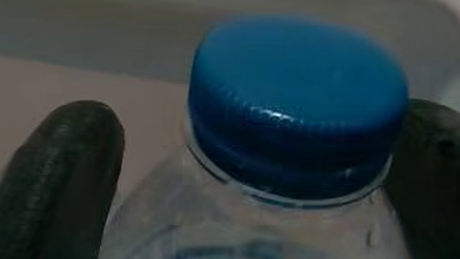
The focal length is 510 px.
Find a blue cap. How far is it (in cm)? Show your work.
Location: (298, 103)
Edge pixels: (191, 85), (398, 131)
Size in pixels = sqrt((398 - 191)^2 + (131 - 85)^2) = 212 px
Physical size: about 2.9 cm
Depth = focal length * physical size / size in pixels = 510 * 2.9 / 212 = 7.0 cm
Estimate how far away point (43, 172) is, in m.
0.065
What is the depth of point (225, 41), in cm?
7.7
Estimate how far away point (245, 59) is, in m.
0.073
